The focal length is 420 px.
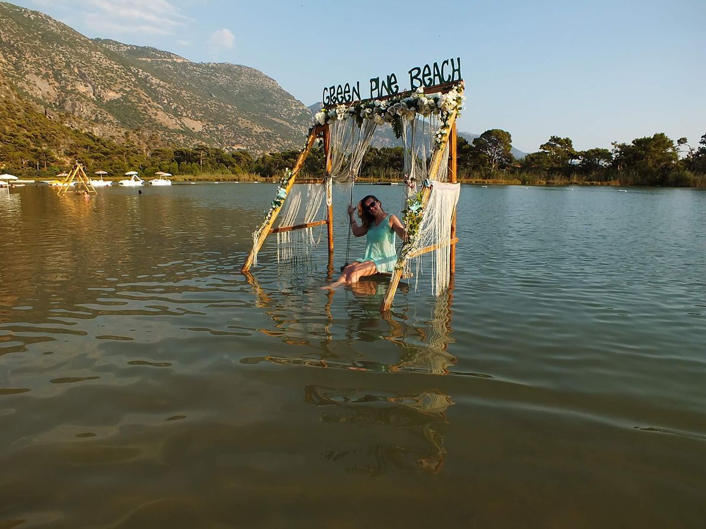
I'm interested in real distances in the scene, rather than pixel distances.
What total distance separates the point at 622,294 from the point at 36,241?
15.7 m

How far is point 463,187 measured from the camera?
61094 mm

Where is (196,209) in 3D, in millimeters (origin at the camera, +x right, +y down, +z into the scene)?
(-9379, -3303, 25250)

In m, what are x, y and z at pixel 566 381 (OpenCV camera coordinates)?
(2.18, 1.19, 4.29)

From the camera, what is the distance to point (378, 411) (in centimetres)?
367

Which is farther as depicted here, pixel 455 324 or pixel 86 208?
pixel 86 208

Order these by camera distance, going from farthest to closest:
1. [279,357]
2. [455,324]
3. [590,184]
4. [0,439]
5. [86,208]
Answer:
[590,184], [86,208], [455,324], [279,357], [0,439]

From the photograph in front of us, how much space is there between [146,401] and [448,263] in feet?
18.0

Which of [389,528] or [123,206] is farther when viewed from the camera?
[123,206]

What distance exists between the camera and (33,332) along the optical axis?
543cm

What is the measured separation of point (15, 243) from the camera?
12.5 metres

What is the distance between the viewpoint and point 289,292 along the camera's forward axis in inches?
307

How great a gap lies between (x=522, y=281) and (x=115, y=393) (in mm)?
7465

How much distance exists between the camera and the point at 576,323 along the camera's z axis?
6.06m

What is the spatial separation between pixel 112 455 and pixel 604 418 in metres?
3.94

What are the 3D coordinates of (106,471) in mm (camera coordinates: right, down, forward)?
(-1690, 1416, 2879)

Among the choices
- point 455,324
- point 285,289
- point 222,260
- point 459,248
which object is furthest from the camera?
point 459,248

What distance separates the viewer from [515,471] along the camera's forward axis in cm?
293

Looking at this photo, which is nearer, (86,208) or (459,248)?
(459,248)

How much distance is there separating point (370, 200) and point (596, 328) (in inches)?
183

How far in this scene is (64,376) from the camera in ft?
13.9

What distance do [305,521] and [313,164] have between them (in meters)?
63.8

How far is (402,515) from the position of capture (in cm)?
251
